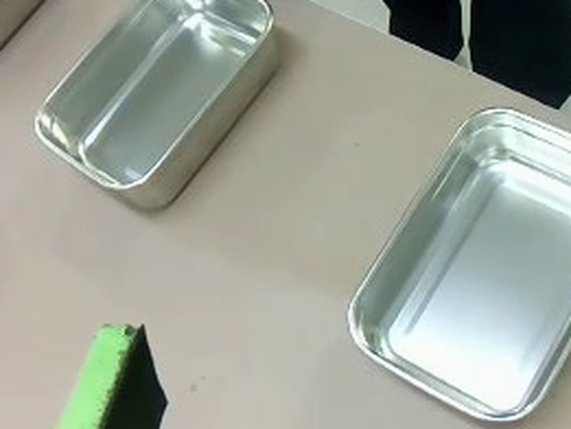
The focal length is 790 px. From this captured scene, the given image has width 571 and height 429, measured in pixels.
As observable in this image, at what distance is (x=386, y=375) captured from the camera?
498 mm

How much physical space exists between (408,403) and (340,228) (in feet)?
0.433

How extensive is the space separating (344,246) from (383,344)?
7.6 centimetres

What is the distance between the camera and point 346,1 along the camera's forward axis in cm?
178.0

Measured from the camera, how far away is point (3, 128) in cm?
67.3

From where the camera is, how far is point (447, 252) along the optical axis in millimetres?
521

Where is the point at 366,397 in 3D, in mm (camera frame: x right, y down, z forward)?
(50, 117, 495)

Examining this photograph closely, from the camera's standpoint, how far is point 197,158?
588 millimetres

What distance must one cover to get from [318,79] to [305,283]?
0.166m

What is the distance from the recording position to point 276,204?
56.8 centimetres

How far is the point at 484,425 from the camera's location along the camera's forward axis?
18.44 inches

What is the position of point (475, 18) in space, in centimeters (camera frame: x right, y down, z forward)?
(30.1, -31.1, 120.3)

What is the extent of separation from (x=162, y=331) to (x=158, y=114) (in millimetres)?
183

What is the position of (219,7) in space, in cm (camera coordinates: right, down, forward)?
(-5.5, -16.5, 61.9)

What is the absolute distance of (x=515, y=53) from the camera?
3.989 ft

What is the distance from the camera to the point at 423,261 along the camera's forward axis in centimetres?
51.8

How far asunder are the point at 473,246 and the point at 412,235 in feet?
0.166

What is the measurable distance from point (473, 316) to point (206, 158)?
0.762ft
